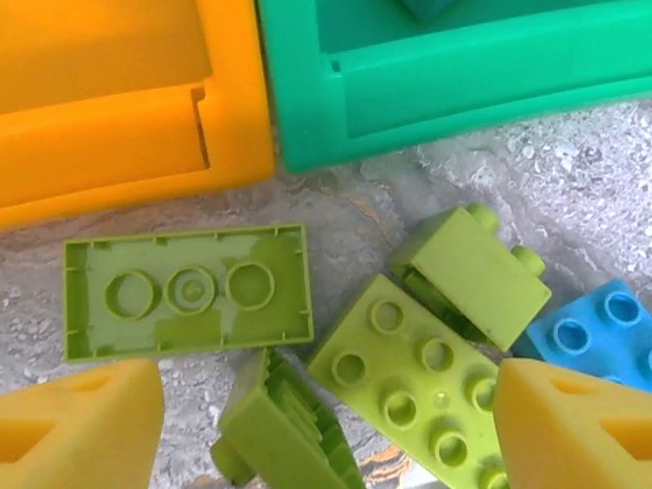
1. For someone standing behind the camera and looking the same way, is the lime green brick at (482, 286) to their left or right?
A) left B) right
B
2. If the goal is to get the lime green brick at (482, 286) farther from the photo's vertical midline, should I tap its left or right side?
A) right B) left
B
